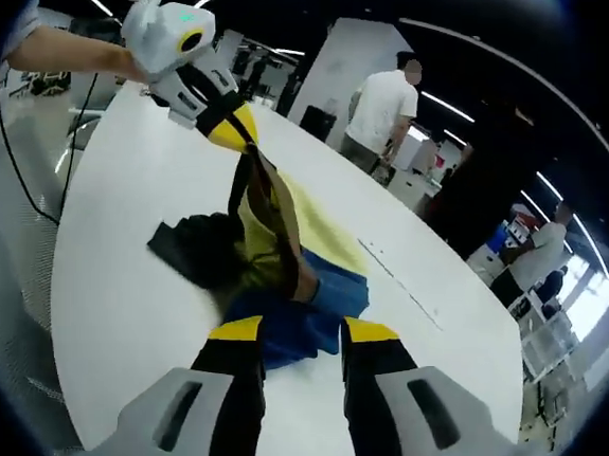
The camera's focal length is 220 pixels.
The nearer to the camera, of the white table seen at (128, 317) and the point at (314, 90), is the white table seen at (128, 317).
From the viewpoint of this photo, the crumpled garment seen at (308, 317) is 8 inches away.
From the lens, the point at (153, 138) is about 18 inches away.
